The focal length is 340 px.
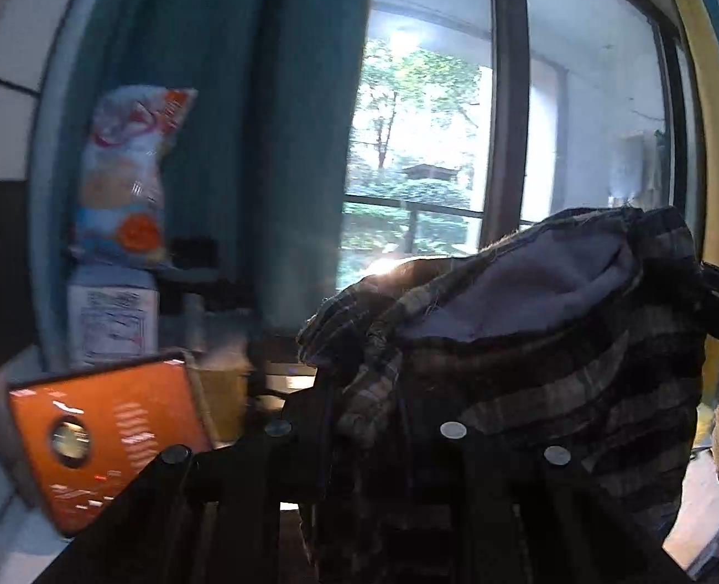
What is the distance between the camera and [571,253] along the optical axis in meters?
0.13

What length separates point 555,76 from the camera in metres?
1.80

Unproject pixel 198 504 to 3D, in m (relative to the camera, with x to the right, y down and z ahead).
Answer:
(-0.039, 0.051, 0.063)

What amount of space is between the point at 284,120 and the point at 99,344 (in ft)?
1.30

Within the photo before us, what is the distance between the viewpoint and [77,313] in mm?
298

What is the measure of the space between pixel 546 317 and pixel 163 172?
0.56 metres

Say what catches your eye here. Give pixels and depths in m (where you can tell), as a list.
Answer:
- snack bag (129, 177): 0.383 m
- yellow strip (711, 133)
- glossy orange box (109, 432): 0.263 m
- white carton (111, 315): 0.331 m
- teal pleated curtain (258, 105): 0.446 m
- window (424, 133)

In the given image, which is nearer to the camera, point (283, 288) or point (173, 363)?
point (173, 363)

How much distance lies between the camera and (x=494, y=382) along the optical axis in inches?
4.91

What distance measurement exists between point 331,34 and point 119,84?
35.5 centimetres

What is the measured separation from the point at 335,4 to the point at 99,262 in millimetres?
508

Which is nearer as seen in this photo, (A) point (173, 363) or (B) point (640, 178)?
(A) point (173, 363)

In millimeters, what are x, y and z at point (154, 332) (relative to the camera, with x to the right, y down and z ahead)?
(-261, 53, 375)

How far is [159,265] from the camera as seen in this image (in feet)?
1.41

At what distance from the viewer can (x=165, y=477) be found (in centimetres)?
6.3

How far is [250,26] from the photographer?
1.341ft

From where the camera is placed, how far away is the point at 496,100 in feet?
1.98

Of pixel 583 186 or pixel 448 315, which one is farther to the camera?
pixel 583 186
